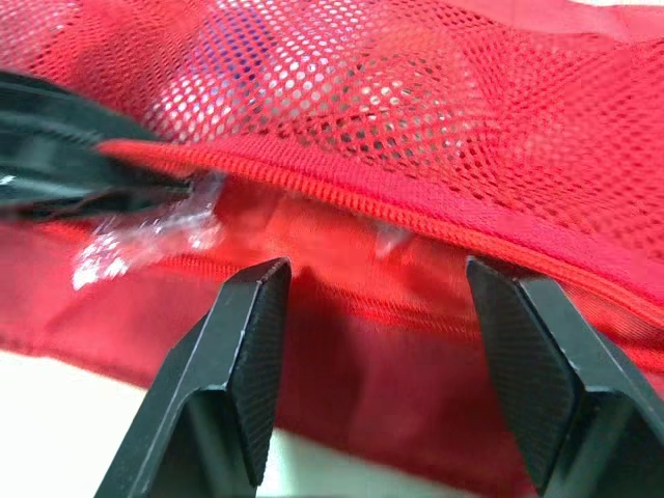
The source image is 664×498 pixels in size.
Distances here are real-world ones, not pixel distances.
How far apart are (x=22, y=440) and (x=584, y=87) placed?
0.189m

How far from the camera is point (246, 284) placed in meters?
0.079

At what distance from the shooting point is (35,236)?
0.117 metres

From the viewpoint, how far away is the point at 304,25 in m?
0.127

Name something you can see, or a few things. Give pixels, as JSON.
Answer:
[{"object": "clear wrapper", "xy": [145, 233]}]

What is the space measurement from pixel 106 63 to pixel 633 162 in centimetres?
16.1

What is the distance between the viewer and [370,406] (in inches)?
3.91

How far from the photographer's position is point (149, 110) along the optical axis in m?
0.121

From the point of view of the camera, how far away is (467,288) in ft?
0.339

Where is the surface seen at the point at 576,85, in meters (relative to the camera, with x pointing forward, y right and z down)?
(0.126, 0.077, -0.050)

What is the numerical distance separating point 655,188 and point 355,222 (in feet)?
0.256

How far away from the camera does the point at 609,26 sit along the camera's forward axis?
0.145 m

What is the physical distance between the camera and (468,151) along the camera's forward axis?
0.106m

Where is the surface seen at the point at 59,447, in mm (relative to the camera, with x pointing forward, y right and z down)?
(101, -69, 52)

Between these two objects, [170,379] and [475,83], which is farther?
[475,83]

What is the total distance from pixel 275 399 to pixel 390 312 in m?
0.037

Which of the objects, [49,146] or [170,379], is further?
[49,146]

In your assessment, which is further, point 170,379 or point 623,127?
point 623,127
